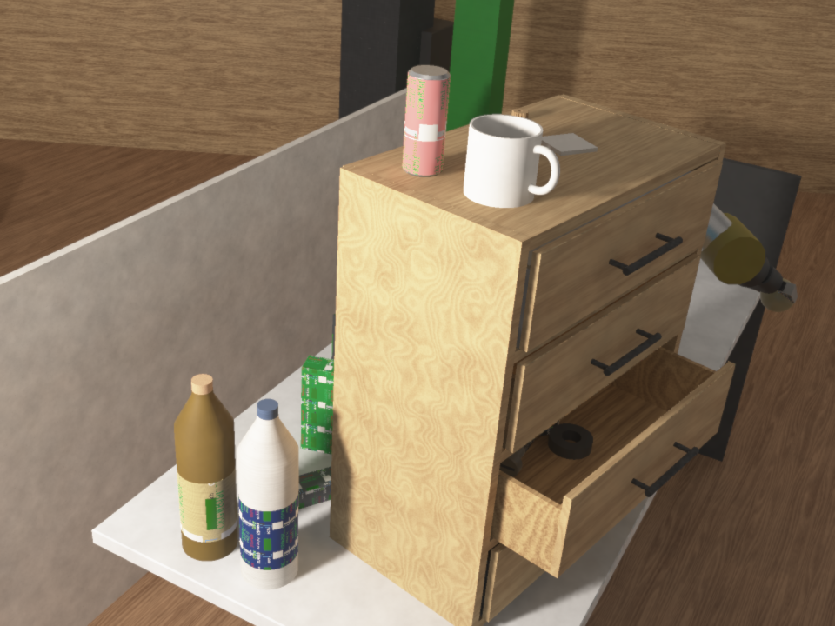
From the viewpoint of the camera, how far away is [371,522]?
1.506 m

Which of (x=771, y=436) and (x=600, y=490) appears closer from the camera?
(x=600, y=490)

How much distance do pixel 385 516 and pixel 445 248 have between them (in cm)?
47.7

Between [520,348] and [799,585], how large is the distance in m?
1.588

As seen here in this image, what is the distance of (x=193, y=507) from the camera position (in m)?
1.483

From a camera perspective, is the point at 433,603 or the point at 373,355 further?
the point at 433,603

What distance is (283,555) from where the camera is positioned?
1468 mm

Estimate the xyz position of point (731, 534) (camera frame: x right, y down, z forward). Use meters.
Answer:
(0.822, 0.579, 2.572)

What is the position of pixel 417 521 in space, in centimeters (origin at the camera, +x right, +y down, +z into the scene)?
(-0.1, 30.3, 142.9)

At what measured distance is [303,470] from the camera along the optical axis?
5.715 feet

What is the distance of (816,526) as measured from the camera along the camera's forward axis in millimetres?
2621

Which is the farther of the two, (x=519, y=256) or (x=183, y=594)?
(x=183, y=594)

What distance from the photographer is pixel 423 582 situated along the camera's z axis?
147.0cm

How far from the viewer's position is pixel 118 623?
2.180m

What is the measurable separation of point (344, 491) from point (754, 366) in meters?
2.181

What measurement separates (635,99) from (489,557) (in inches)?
138.71

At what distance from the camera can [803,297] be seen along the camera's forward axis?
3.778 metres
